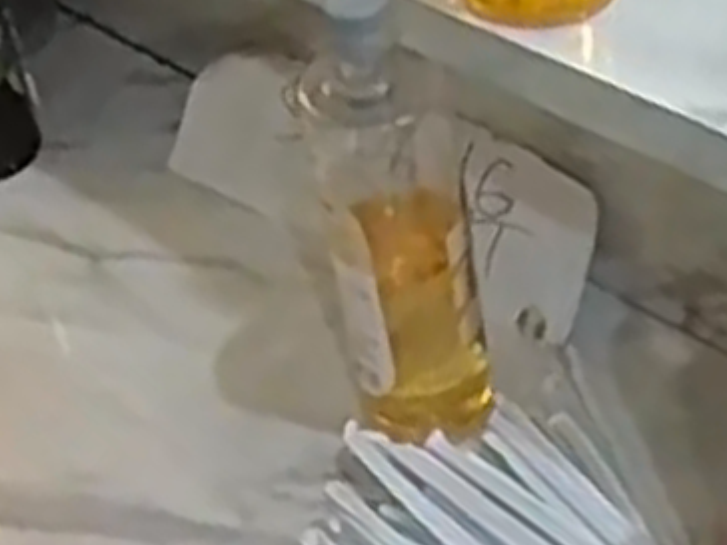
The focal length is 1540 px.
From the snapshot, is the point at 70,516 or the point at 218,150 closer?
the point at 70,516

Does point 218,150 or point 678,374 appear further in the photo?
point 218,150

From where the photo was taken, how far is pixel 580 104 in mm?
617

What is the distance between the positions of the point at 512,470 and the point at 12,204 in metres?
0.390

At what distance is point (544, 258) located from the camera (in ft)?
2.803

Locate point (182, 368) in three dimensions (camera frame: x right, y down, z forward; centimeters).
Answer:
(-10.2, 5.4, 87.0)

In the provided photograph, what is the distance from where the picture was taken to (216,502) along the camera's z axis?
0.842 metres

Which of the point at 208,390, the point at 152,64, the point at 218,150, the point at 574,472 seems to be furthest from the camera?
the point at 152,64

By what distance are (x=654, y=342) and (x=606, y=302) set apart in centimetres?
3.7

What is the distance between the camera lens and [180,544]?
79.3cm

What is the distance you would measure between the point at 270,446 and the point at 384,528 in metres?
0.102

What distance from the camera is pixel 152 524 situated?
32.01 inches

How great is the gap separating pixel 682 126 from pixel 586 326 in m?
0.281

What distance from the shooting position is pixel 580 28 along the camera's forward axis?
25.33 inches

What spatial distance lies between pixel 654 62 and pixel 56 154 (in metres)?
0.516

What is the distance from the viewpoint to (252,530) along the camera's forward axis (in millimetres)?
789

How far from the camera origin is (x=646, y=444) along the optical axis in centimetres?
80.0

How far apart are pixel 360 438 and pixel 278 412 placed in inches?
2.92

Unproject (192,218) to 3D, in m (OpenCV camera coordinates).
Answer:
(-0.110, -0.035, 0.992)

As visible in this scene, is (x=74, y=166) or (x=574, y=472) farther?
(x=74, y=166)

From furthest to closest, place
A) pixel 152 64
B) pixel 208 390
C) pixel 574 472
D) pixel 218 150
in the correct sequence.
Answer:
pixel 152 64, pixel 218 150, pixel 208 390, pixel 574 472

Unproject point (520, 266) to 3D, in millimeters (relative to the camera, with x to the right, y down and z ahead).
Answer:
(88, -3, 863)

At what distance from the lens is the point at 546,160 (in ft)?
2.705
